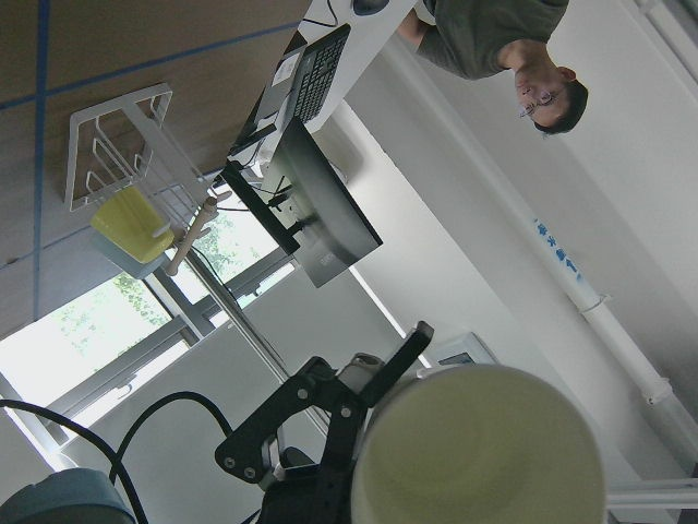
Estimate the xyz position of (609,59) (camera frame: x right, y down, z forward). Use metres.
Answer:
(1.150, -0.909, 2.239)

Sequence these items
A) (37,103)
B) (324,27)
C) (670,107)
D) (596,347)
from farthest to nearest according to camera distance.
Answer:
(596,347) → (670,107) → (324,27) → (37,103)

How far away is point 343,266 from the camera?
1238mm

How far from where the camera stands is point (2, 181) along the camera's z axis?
0.598m

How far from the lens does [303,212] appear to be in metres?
1.216

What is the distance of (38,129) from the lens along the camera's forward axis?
560 millimetres

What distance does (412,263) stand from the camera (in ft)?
8.732

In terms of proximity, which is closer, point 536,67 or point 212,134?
point 212,134

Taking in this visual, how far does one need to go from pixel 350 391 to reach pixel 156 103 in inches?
22.68

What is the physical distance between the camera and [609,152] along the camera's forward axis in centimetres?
244.5

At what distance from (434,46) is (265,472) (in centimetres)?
180.8

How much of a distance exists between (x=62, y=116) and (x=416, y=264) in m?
2.186

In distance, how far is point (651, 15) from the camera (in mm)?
2053

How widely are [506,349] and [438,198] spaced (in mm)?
836

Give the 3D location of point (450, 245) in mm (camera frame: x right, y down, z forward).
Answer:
(484, -94, 2422)

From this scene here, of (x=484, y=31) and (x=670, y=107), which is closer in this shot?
(x=484, y=31)

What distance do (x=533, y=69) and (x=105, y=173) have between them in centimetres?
142.3

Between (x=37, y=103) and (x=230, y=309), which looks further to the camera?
(x=230, y=309)

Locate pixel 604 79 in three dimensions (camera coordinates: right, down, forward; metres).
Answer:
(1.157, -0.842, 2.294)

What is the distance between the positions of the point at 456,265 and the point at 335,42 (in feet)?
4.957

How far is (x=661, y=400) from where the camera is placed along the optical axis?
2490mm

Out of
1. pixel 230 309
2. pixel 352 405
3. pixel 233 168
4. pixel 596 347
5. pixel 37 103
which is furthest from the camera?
pixel 596 347

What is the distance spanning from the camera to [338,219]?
1.097 m
